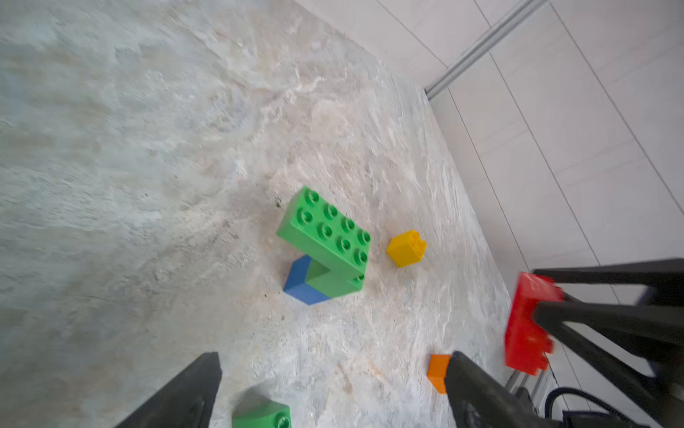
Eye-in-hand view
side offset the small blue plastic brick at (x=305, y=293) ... Left by 0.9 inches.
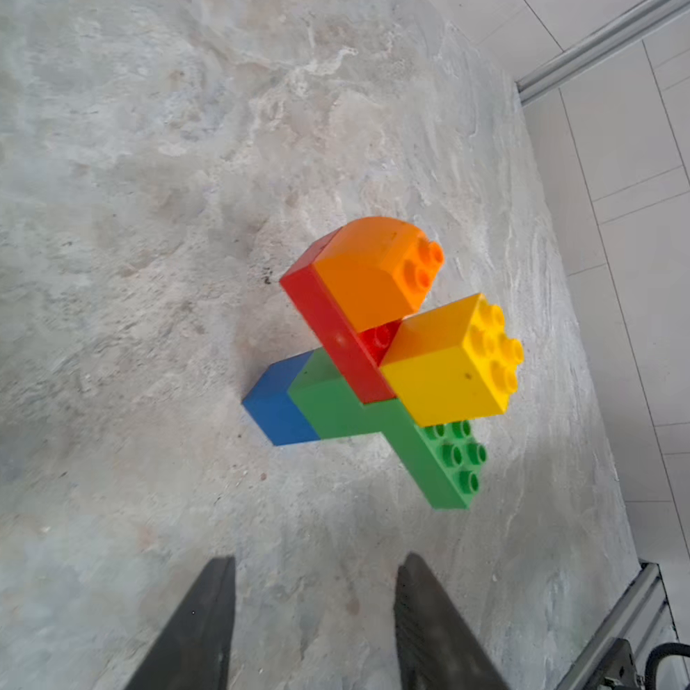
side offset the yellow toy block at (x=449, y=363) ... Right by 1.9 inches.
